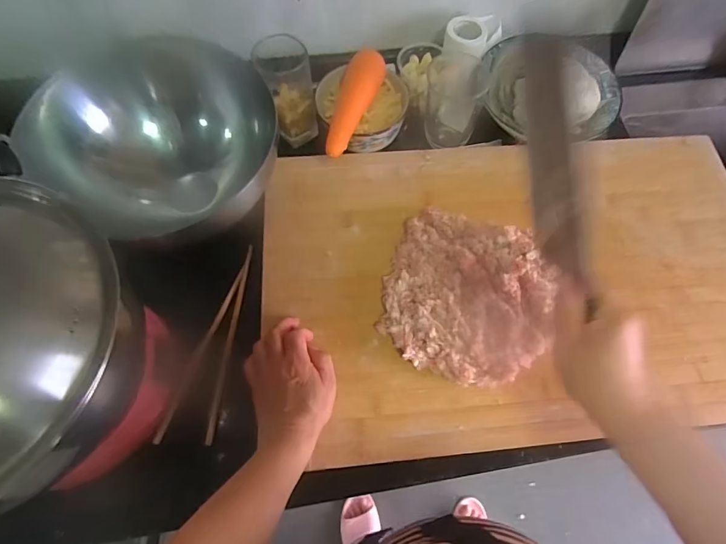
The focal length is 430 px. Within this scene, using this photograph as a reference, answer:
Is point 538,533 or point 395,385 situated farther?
point 538,533

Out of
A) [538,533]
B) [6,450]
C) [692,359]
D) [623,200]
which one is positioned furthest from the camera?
[538,533]

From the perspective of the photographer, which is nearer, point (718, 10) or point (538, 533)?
point (718, 10)

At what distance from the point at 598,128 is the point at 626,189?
92 mm

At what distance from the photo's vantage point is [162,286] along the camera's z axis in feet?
2.213

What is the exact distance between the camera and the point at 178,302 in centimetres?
69.6

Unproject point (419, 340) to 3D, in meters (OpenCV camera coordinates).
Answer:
(0.064, 0.077, 0.480)

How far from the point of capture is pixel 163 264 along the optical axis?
66.9 cm

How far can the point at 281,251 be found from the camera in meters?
0.548

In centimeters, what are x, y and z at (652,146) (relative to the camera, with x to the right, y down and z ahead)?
(39.8, -17.2, 55.9)

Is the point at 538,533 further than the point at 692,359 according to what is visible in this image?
Yes

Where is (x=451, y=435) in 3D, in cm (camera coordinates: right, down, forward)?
(9.7, 17.7, 46.1)

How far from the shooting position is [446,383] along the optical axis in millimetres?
480

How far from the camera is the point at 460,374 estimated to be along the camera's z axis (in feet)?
1.533

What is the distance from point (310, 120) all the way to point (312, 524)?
36.29 inches

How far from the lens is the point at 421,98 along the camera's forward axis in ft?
2.071

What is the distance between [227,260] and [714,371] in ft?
2.272

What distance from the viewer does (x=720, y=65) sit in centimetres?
65.9

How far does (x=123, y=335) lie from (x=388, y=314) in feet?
0.850

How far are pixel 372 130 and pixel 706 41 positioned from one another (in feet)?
1.813

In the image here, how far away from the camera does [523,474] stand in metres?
1.096

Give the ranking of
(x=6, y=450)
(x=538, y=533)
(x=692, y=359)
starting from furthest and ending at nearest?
(x=538, y=533)
(x=692, y=359)
(x=6, y=450)

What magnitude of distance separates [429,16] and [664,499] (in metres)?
0.611
